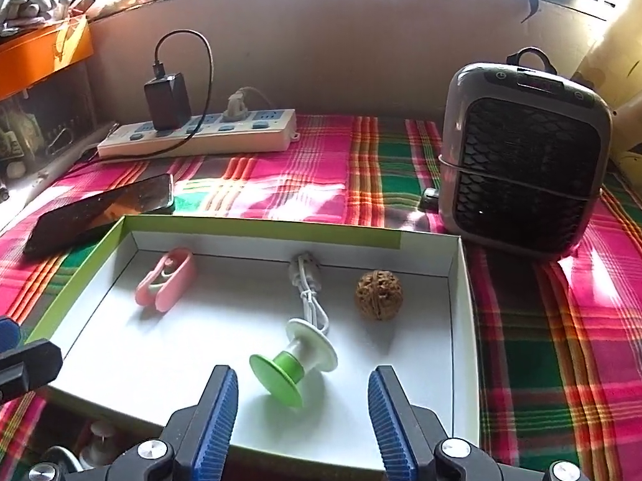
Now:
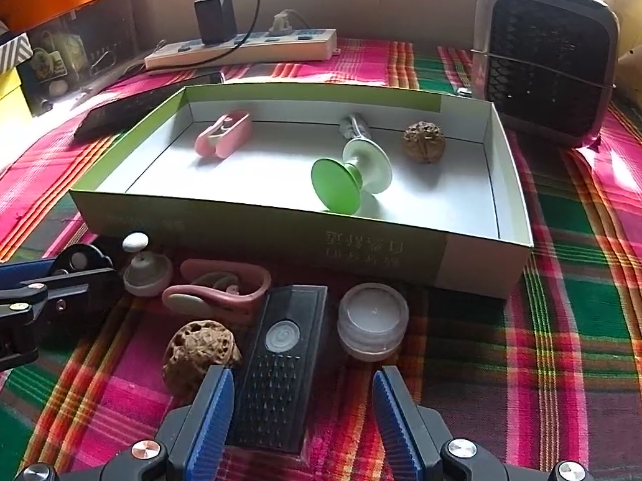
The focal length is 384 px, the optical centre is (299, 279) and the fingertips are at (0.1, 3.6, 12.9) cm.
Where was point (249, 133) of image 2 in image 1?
[193, 276]
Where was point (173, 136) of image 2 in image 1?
[116, 273]
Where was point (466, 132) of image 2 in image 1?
[430, 268]
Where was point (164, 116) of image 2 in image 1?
[105, 253]
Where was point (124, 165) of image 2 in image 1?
[67, 320]
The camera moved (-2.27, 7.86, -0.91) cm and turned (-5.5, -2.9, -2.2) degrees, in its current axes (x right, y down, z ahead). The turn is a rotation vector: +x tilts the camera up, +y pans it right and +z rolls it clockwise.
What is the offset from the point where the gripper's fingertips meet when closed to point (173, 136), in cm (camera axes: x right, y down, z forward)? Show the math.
In image 1: (116, 273)
Lens distortion: too large to triangulate
Estimated depth: about 27.9 cm
Right of the camera: about -10.0 cm
Down from the camera: about -11.4 cm
Offset = (right, down, depth) - fingertips = (-10.0, -11.4, 27.9) - (0.1, 3.6, 12.9) = (-10.1, -15.0, 15.0) cm
Is that point where the fingertips would close? no
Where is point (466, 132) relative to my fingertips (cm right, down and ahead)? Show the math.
In image 1: (430, 268)
Lens distortion: too large to triangulate
Estimated depth: about 24.2 cm
Right of the camera: about 12.0 cm
Down from the camera: about -10.5 cm
Offset = (right, down, depth) - fingertips = (12.0, -10.5, 24.2) - (0.1, 3.6, 12.9) = (11.9, -14.1, 11.3) cm
Is that point where the fingertips would close? no
